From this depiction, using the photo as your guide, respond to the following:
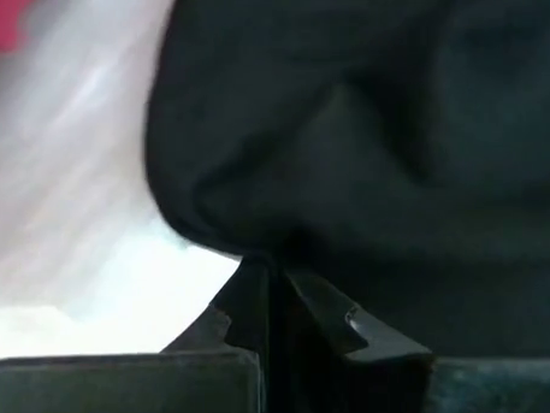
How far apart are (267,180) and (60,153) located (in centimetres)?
6.4

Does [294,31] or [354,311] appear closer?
[354,311]

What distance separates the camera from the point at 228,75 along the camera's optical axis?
12.7 centimetres

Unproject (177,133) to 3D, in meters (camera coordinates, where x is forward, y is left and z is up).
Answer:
(0.122, 0.031, 0.023)

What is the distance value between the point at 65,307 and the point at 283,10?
11.4 centimetres

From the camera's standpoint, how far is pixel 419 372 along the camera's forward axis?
0.125 feet

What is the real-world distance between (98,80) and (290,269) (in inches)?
3.25

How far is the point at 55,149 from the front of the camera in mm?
112

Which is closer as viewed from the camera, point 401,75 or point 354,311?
point 354,311

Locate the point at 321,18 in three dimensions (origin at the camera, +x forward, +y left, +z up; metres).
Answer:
(0.129, -0.015, 0.061)

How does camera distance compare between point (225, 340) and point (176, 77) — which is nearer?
point (225, 340)

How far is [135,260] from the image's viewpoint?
11.0 centimetres

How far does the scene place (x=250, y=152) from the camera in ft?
0.417

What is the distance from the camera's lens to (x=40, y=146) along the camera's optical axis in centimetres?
11.1

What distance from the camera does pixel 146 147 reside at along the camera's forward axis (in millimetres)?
119

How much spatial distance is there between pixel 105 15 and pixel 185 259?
81 mm

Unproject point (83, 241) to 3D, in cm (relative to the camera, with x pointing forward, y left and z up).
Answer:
(10.9, 5.6, -1.0)

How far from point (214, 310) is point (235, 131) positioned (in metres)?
0.069

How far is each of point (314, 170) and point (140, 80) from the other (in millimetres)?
62

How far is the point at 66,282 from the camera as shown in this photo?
107mm

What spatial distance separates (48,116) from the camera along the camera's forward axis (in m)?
0.113
